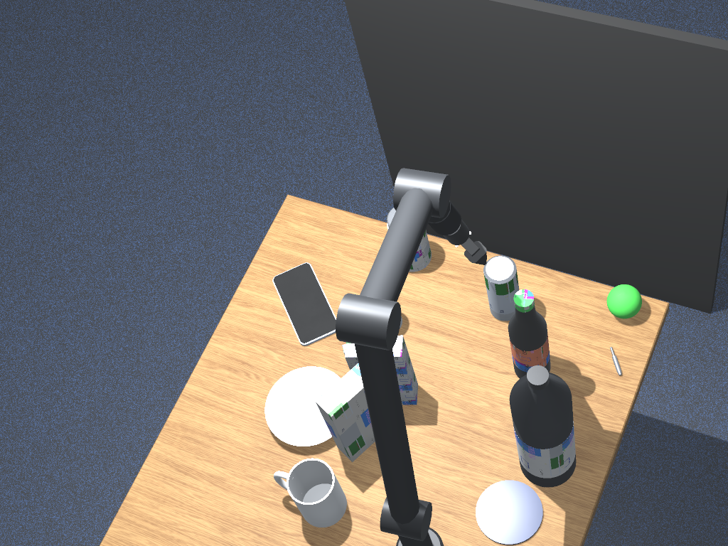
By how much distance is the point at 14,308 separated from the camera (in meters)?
3.085

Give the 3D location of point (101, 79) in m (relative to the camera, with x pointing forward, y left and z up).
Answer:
(3.421, 0.717, 0.527)

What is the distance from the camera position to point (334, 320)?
7.078 ft

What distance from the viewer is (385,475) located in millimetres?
1664

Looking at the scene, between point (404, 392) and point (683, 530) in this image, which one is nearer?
point (404, 392)

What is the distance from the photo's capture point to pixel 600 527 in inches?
100.76

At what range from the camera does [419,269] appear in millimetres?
2179

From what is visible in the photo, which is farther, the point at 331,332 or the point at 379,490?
the point at 331,332

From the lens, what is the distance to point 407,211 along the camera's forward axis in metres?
1.544

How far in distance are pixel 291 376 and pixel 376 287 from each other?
69.0cm

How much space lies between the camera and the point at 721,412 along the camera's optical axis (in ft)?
8.662

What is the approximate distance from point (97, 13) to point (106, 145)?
0.480 m

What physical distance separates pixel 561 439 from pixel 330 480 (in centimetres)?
39.5

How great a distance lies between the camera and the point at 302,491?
199.3 centimetres

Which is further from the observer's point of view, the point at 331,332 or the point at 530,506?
the point at 331,332

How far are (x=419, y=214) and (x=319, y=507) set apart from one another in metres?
0.577

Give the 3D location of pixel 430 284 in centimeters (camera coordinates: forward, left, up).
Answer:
(217.2, -11.5, -1.9)
